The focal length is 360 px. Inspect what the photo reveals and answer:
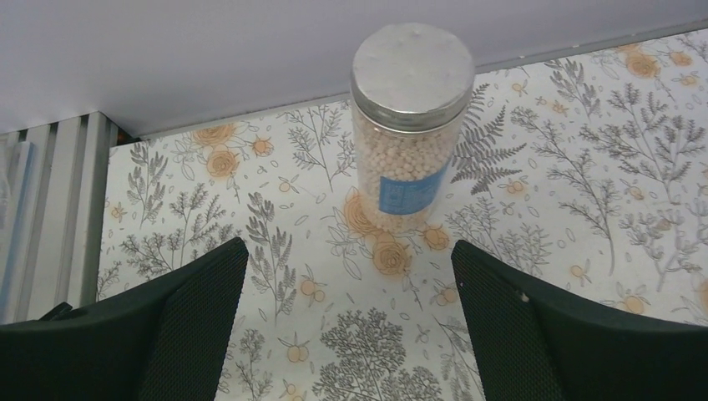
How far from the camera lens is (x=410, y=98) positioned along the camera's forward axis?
0.508ft

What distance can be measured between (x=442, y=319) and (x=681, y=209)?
213 mm

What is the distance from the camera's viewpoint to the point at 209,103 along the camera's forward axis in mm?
377

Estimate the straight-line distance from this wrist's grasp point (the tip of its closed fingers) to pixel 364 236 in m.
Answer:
0.14

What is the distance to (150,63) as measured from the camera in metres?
0.32

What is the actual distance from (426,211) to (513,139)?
0.402ft

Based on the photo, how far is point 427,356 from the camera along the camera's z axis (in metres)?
0.25

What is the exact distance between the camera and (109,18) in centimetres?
27.2

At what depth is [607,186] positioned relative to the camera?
0.29m

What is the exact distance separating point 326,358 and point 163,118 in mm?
304

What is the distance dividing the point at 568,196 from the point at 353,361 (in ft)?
0.70

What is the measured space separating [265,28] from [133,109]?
16.5 cm

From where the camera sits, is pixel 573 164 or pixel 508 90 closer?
pixel 573 164

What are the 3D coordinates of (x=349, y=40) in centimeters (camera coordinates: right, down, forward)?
(-0.6, -15.5, 33.8)

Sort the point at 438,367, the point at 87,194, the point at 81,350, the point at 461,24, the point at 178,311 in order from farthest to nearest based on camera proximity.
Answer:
the point at 461,24 → the point at 87,194 → the point at 438,367 → the point at 178,311 → the point at 81,350

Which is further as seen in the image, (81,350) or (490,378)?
(490,378)

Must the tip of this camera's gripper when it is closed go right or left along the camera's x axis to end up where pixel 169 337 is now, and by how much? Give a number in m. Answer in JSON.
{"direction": "left", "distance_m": 0.045}

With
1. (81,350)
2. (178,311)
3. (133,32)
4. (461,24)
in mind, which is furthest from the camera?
(461,24)

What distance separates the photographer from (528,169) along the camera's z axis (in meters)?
0.30

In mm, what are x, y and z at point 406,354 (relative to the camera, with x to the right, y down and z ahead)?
(35, 105, 251)

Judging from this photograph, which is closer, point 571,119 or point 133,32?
point 133,32

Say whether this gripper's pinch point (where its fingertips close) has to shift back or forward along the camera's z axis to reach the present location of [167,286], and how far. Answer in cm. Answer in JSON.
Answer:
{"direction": "back", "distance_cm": 5.4}

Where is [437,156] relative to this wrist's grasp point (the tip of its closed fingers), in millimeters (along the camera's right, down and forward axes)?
(45, -44, 39)

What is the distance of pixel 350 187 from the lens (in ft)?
1.00

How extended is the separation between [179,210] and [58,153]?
143 millimetres

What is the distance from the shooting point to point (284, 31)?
0.32 meters

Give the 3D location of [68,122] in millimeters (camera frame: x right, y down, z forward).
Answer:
(-282, -81, 349)
